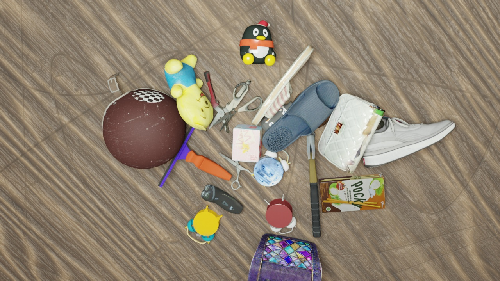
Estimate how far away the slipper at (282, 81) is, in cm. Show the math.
Opposite edges: (311, 46), (251, 124)
Actual size across the line of sight ~ 26.9 cm
Apparent size = sqrt((311 - 251)**2 + (124 - 46)**2) = 98 px
Focal length ~ 360 px
Distance from the camera = focal length * actual size / apparent size = 360 * 26.9 / 98 = 98.8 cm
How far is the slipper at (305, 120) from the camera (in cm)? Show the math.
Opposite edges: (332, 81), (269, 150)
Actual size across the line of sight ~ 25.5 cm
Apparent size = sqrt((332 - 269)**2 + (150 - 81)**2) = 93 px
Distance from the camera = focal length * actual size / apparent size = 360 * 25.5 / 93 = 98.7 cm
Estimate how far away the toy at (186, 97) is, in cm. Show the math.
Opposite edges: (178, 59), (201, 130)
Actual size across the line of sight ~ 20.7 cm
Apparent size = sqrt((201 - 178)**2 + (130 - 59)**2) = 75 px
Distance from the camera = focal length * actual size / apparent size = 360 * 20.7 / 75 = 99.4 cm
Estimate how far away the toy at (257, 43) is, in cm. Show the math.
Opposite edges: (261, 20), (260, 64)
Actual size across the line of sight ~ 11.7 cm
Apparent size = sqrt((261 - 260)**2 + (64 - 20)**2) = 44 px
Distance from the camera = focal length * actual size / apparent size = 360 * 11.7 / 44 = 95.7 cm
